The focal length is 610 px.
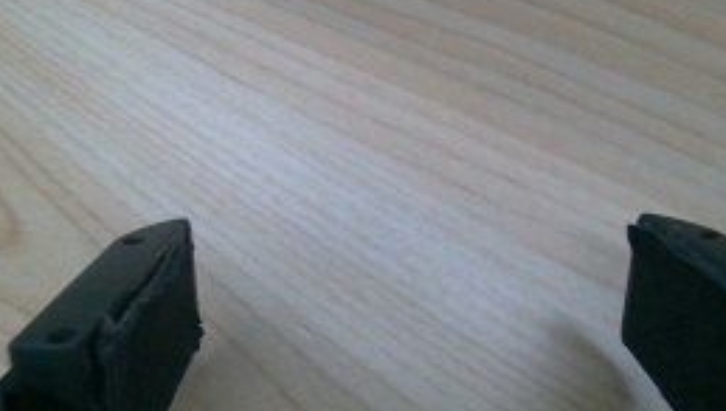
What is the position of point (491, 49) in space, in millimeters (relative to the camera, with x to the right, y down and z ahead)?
(30, -37, 145)

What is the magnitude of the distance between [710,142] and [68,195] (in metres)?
0.136

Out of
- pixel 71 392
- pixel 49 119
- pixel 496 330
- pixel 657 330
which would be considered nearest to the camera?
pixel 71 392

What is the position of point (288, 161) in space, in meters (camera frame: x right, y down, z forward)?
(-0.015, -0.009, 0.127)

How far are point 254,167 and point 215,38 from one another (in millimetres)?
38

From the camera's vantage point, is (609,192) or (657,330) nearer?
(657,330)

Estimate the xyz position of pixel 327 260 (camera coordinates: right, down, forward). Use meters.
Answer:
(-0.007, 0.010, 0.116)

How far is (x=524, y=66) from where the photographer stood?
0.142m

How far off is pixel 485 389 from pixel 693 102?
0.276 ft

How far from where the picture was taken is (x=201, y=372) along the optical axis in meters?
0.105

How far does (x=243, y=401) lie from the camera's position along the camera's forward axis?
0.337 ft

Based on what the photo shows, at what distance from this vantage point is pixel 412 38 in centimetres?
14.6

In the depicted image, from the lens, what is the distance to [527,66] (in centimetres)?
14.3

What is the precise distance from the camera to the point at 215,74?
0.138 meters

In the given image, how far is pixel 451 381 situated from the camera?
106mm

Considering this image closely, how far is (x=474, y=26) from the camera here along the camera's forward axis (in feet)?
0.486

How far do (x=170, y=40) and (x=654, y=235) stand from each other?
112 mm

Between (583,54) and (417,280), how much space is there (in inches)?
2.82

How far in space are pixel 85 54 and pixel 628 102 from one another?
12.4cm

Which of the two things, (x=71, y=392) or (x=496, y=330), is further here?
(x=496, y=330)

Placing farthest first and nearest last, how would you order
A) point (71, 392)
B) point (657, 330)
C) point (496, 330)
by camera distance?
1. point (496, 330)
2. point (657, 330)
3. point (71, 392)

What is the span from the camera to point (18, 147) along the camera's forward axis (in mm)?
127
